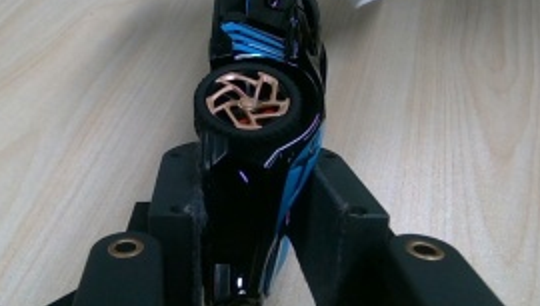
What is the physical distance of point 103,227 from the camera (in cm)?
13.6

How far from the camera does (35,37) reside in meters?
0.18

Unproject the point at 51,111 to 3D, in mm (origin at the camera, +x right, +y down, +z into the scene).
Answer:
(-86, -17, 160)

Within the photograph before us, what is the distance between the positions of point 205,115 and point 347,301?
0.04m

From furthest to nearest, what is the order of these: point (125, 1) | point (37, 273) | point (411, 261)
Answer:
point (125, 1), point (37, 273), point (411, 261)

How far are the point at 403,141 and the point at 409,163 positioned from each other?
1.0 centimetres

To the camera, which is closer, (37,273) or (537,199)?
(37,273)

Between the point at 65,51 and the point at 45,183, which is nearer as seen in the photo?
the point at 45,183

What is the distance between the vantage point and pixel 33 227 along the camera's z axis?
0.433 feet

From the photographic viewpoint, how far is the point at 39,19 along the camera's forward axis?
19.2 centimetres

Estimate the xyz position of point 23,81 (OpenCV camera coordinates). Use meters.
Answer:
(-0.102, -0.030, 0.168)

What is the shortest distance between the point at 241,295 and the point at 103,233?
0.07 m

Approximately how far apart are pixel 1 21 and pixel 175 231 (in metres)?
0.18

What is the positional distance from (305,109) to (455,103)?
5.21 inches

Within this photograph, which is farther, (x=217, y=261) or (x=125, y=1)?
(x=125, y=1)

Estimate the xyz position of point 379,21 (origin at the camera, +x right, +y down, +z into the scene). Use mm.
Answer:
(52, -64, 220)

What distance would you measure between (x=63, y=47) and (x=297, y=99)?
0.15 meters

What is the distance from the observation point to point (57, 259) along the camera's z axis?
127 mm

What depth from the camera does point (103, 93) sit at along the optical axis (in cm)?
17.0

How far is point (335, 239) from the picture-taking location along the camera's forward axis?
0.248ft

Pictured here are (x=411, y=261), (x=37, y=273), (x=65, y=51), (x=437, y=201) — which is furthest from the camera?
(x=65, y=51)

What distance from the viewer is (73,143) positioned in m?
0.15

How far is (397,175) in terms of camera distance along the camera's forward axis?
6.48 inches
